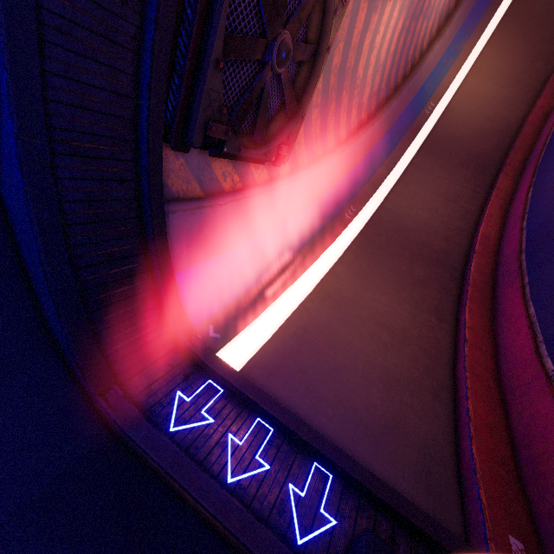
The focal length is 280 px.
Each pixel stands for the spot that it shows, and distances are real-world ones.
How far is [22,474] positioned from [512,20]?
43.8 meters

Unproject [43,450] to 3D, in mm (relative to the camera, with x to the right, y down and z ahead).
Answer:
(-3497, 2602, 4152)

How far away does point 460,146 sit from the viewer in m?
23.7

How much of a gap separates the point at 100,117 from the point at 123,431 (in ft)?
17.7

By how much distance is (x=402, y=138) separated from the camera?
23.2 meters

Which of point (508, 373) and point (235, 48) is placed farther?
point (508, 373)

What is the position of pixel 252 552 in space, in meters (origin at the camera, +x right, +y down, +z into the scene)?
(-0.36, 4.00, 4.02)

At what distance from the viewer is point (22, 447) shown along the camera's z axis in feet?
13.2

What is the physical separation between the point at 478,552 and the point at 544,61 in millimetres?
38068

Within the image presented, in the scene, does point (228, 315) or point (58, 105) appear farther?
point (228, 315)

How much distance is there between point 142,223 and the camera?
611cm

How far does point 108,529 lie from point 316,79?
40.1 ft

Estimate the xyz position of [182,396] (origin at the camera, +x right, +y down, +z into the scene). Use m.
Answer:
(-2.00, 2.53, 5.86)

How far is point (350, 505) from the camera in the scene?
5277 mm

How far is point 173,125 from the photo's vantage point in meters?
5.95

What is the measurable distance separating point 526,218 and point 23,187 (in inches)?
873

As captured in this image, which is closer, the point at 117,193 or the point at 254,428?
the point at 117,193

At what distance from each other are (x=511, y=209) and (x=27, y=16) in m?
24.7

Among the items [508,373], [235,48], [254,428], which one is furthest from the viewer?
[508,373]

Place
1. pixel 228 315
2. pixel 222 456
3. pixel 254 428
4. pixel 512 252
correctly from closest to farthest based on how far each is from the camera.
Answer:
pixel 222 456 < pixel 254 428 < pixel 228 315 < pixel 512 252

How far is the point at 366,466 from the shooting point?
669 centimetres

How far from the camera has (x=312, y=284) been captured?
13.1 metres

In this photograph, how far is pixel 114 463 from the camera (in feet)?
14.8
